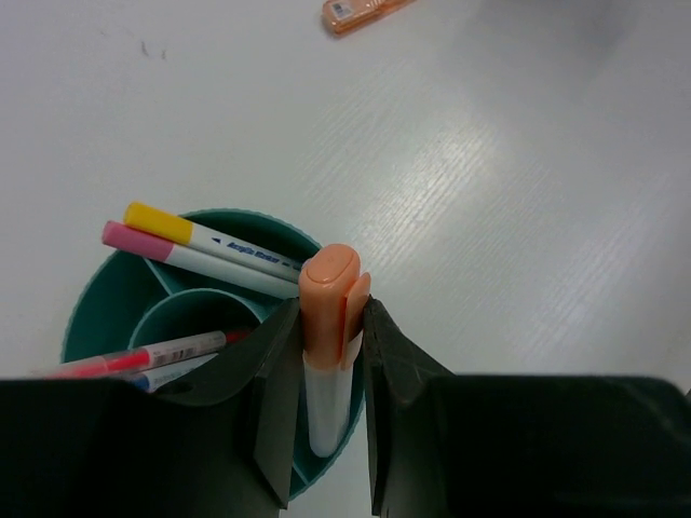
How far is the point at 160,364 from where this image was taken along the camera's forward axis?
18.5cm

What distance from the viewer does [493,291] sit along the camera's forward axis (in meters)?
0.305

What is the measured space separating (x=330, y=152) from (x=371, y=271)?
96 millimetres

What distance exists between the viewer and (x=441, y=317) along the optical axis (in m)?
0.301

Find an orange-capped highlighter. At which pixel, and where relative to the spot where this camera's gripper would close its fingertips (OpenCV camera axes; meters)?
(329, 283), offset (0.001, -0.011, -0.025)

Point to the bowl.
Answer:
(91, 296)

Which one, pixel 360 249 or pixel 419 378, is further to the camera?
pixel 360 249

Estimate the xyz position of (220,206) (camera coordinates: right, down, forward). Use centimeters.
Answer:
(-9.5, -3.9, 31.3)

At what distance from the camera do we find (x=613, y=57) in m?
0.342

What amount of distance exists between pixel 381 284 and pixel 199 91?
20.7 cm

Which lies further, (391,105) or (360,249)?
(391,105)

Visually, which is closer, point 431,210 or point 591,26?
point 431,210

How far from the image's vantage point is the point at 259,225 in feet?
0.738

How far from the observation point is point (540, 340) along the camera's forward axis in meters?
0.299

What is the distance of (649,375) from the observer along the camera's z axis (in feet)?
0.972

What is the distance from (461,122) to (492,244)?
9.9 centimetres

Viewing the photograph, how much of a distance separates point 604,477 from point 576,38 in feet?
1.337

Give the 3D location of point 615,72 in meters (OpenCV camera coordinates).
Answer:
(0.216, -0.151, 0.339)

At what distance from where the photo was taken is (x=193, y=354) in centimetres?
19.9
